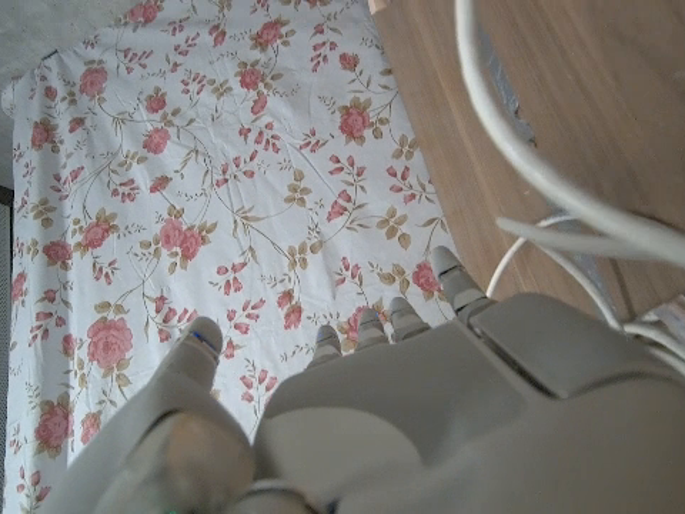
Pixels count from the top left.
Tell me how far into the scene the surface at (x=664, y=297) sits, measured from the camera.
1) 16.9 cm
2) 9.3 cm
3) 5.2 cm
1) 16.9 cm

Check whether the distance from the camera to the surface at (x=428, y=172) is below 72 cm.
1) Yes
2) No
1) Yes

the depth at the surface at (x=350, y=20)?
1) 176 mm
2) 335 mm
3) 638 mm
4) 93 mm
3) 638 mm

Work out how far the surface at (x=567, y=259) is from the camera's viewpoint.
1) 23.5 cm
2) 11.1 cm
1) 23.5 cm

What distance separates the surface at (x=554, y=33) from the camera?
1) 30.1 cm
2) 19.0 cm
2) 19.0 cm

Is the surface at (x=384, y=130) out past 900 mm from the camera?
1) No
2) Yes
1) No

